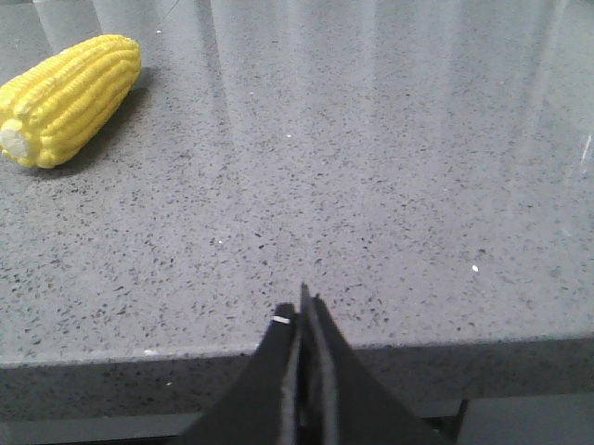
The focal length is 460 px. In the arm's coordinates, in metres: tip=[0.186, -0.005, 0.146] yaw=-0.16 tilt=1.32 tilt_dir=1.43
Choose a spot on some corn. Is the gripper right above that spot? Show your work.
Corn: at (57, 106)
Going straight down, the gripper lands at: (317, 428)
Error right in the picture ~ -0.135 m
Error up in the picture ~ 0.166 m
Picture right, in the arm's axes = (cos(yaw), sin(yaw)) = (cos(-0.16), sin(-0.16)) = (0.987, -0.159)
Picture up, in the arm's axes = (-sin(yaw), cos(yaw)) = (0.159, 0.987)
Move = error right * picture right + error up * picture up = -0.135 * (0.987, -0.159) + 0.166 * (0.159, 0.987) = (-0.107, 0.185) m
New position = tip + move = (0.186, -0.005) + (-0.107, 0.185) = (0.079, 0.180) m
Length of the move = sqrt((-0.107)**2 + 0.185**2) = 0.214 m
Lined up (within 0.02 m)? 0.214 >= 0.02, so no
